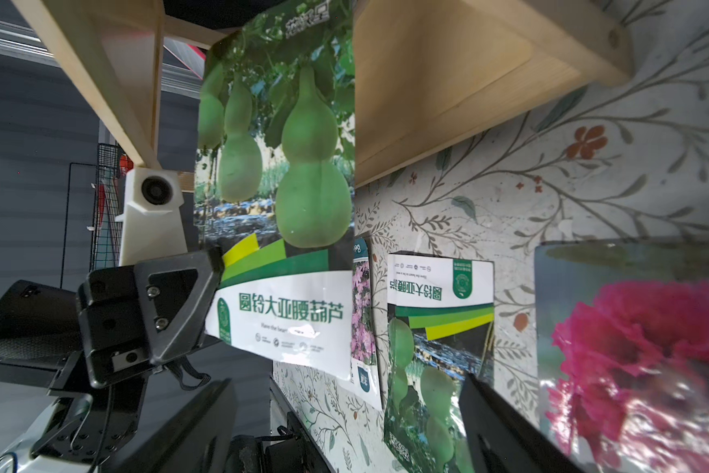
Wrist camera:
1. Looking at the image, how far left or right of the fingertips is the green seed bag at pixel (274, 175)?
Around 4.2 centimeters to the left.
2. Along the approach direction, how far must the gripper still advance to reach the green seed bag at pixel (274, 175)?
That'd be 8.2 centimeters.
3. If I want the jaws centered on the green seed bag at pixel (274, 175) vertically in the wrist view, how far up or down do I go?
Roughly 5.1 centimeters up.
